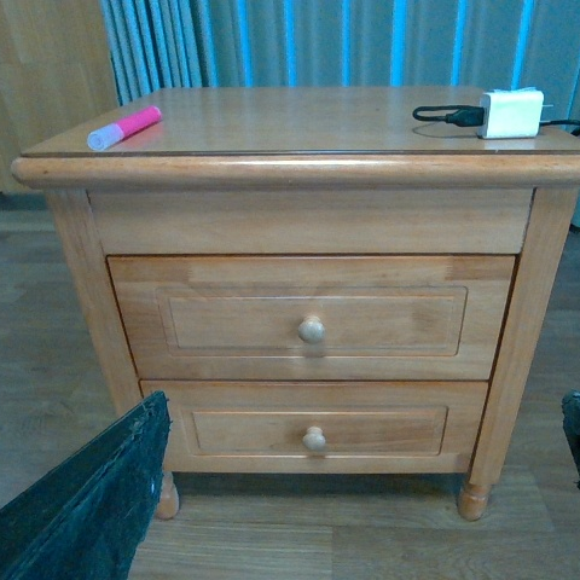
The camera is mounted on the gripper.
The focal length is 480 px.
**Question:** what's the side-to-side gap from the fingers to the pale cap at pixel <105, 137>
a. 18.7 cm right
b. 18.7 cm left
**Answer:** b. 18.7 cm left

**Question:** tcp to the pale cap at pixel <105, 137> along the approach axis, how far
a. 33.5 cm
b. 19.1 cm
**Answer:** a. 33.5 cm

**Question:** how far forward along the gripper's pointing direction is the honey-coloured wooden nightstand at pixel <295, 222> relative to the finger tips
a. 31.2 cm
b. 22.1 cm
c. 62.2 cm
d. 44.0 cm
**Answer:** a. 31.2 cm

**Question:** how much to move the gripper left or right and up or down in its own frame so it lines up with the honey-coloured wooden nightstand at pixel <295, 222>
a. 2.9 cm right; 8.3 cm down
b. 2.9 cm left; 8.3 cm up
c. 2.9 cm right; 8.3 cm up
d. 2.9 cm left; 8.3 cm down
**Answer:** d. 2.9 cm left; 8.3 cm down

